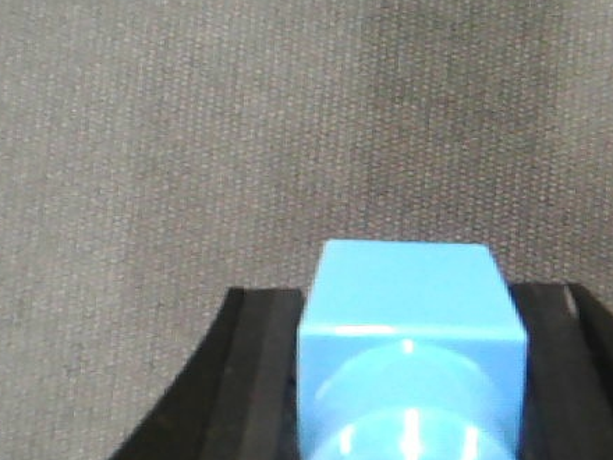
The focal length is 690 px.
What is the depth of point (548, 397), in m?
0.088
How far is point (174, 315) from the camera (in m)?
0.186
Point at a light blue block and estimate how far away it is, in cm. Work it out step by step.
Position in the image: (413, 338)
Opposite edges: (298, 373), (524, 375)
Size in the image = √((524 − 298)² + (375 − 373)²) = 226 px
True size ≈ 2.9 cm
Depth = focal length × true size ÷ size in the image = 690 × 2.9 ÷ 226 = 8.9 cm
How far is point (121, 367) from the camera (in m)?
0.186
